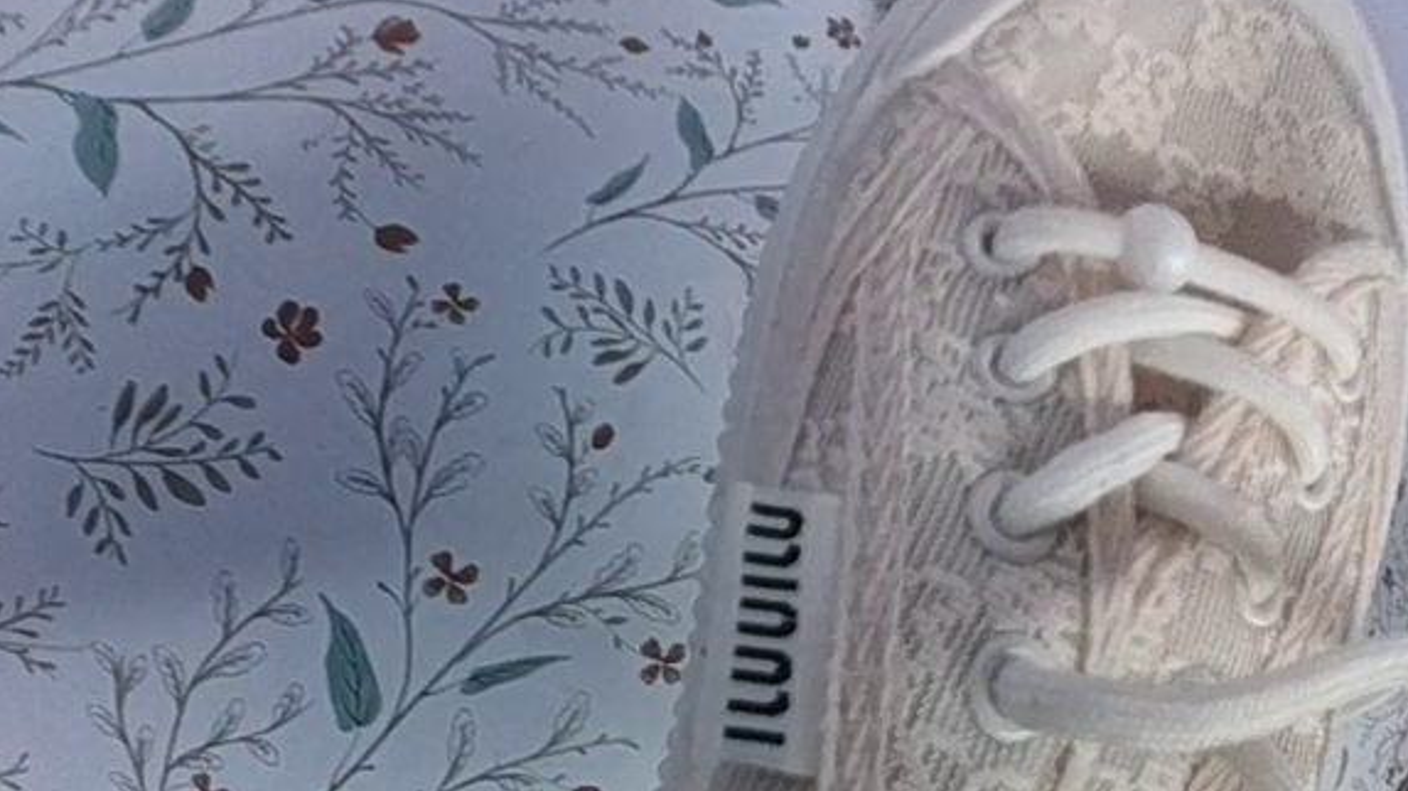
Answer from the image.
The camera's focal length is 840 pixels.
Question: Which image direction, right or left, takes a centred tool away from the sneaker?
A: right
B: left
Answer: B

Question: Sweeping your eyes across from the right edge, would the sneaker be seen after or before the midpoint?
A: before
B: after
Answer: A

